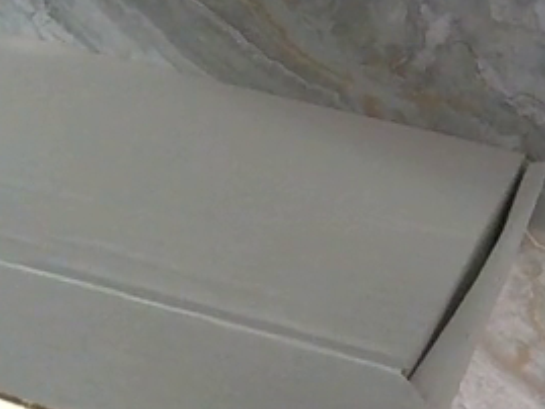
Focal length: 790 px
Does the box at x=116, y=219 appear closer to the camera than the point at x=280, y=51 in this picture? Format: JSON
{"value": true}

Does the point at x=219, y=211 appear closer to the camera than the point at x=11, y=55 in this picture? Format: JSON
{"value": true}

Does the point at x=313, y=333 appear closer to the camera than the point at x=458, y=213 in this picture? Format: JSON
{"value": true}

